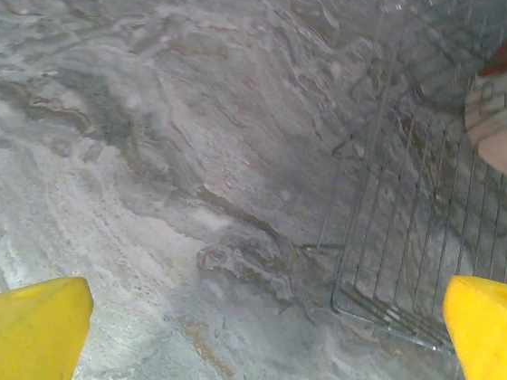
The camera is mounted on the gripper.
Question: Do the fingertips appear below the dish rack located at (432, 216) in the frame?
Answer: Yes.

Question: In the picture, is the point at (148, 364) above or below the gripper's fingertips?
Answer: Below.

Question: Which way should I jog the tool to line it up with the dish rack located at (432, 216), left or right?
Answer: Right.

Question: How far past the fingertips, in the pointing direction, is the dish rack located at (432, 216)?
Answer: 29.7 cm.

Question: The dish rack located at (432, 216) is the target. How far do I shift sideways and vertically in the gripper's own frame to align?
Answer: Right: 20.4 cm, down: 17.4 cm.

